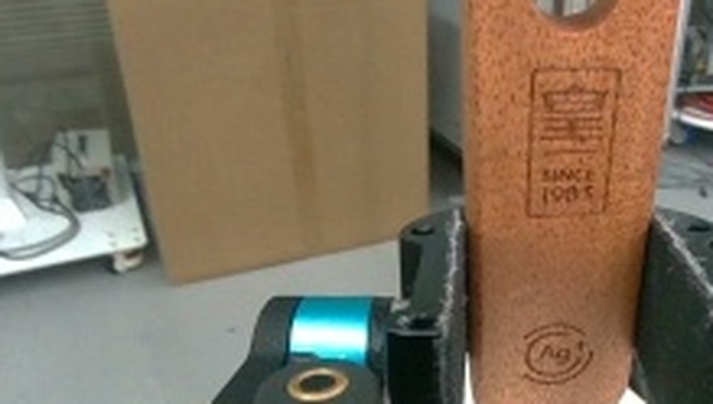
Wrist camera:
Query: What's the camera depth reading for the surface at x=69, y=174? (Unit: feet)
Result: 6.9 ft
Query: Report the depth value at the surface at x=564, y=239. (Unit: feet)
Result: 0.3 ft
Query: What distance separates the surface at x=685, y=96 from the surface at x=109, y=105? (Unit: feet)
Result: 6.6 ft
